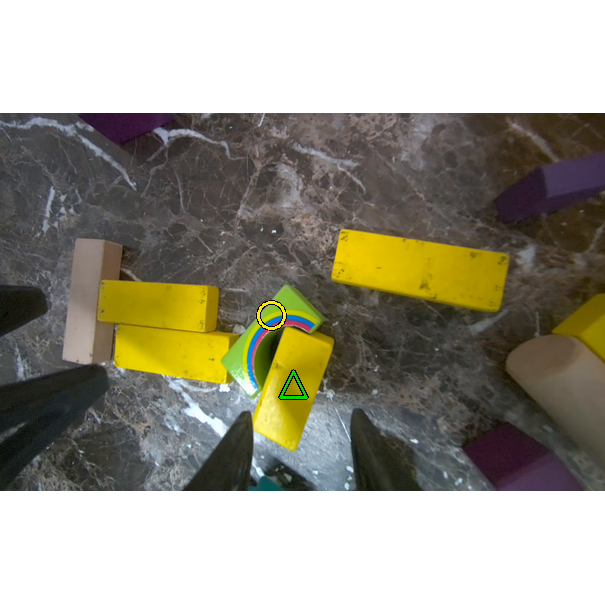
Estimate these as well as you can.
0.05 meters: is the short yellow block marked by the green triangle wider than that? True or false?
False.
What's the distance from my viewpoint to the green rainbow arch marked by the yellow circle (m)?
0.121 meters.
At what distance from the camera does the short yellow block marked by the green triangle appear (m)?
0.118 meters.
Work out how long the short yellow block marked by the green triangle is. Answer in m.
0.060 meters.
